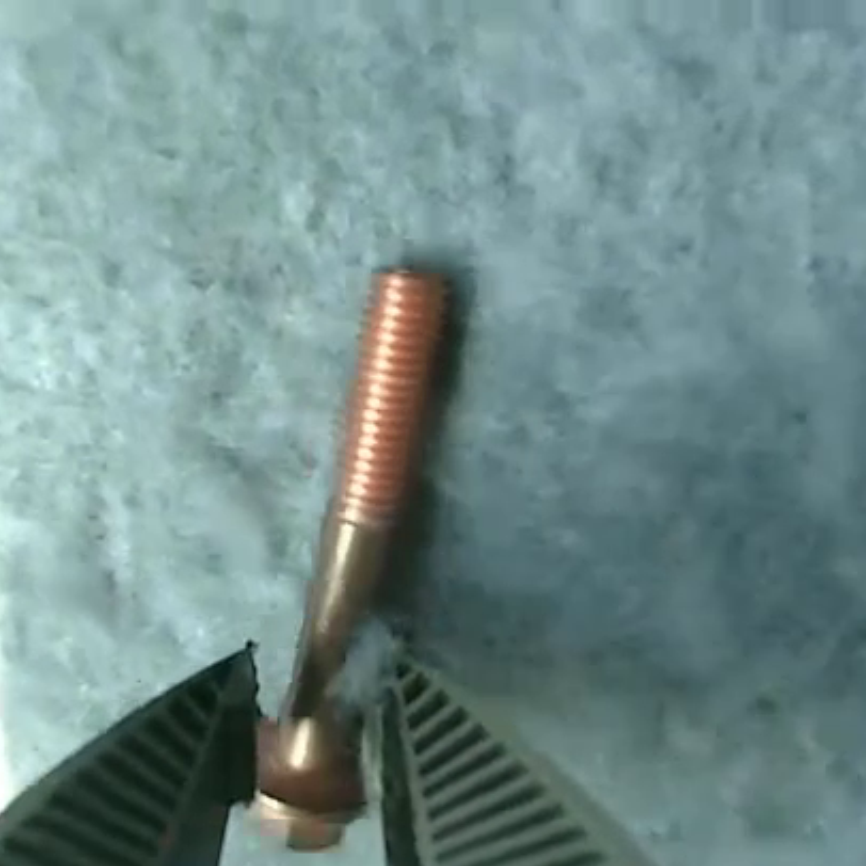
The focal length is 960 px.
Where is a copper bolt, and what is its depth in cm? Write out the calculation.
Location: (308, 747)
Edges: (299, 847), (394, 271)
Size in pixels = sqrt((394 - 299)^2 + (847 - 271)^2) = 584 px
True size ≈ 6.9 cm
Depth = focal length * true size / size in pixels = 960 * 6.9 / 584 = 11.3 cm
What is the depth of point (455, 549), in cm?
12.2
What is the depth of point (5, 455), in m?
0.13
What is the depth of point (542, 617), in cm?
12.3
